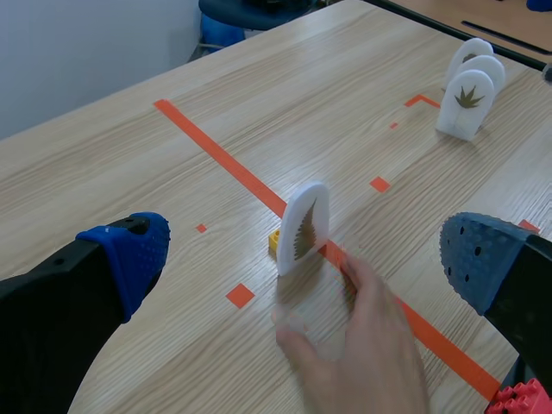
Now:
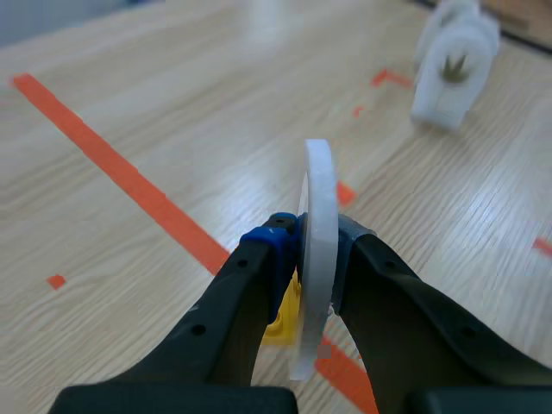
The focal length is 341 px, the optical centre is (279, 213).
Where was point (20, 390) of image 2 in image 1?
[191, 281]
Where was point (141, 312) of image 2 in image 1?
[252, 247]
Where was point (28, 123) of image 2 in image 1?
[169, 133]
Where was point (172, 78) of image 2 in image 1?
[260, 101]
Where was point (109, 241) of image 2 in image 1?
[230, 207]
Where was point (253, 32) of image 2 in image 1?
[316, 65]
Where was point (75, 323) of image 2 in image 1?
[215, 251]
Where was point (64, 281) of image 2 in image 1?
[205, 228]
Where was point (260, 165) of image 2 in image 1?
[323, 163]
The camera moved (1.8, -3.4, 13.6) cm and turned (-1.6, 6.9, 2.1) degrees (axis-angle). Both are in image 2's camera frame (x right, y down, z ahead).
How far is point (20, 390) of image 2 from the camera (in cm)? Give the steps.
Match in image 1: (191, 281)
Lens distortion: small
Without the rotation = (191, 281) rotated by (1.6, -6.9, -2.1) degrees = (149, 278)
Parallax in x = 149 - 20 = 129 px
Pixels from centre = 149 - 279 = -130 px
Depth = (focal length * move right - pixels from centre * move ahead) / parallax = (341 * 1.8 - (-130) * 13.6) / 129 = (613.8 - (-1768)) / 129 = 2381.8 / 129 = 18.5 cm
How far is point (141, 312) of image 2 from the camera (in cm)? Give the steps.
Match in image 1: (252, 247)
Lens distortion: small
Without the rotation = (252, 247) rotated by (1.6, -6.9, -2.1) degrees = (211, 240)
Parallax in y = 240 - 312 = -72 px
Pixels from centre = 240 - 213 = 27 px
Depth = (focal length * move down - pixels from centre * move ahead) / parallax = (341 * (-3.4) - 27 * 13.6) / (-72) = (-1159.4 - 367.2) / (-72) = -1526.6 / (-72) = 21.2 cm
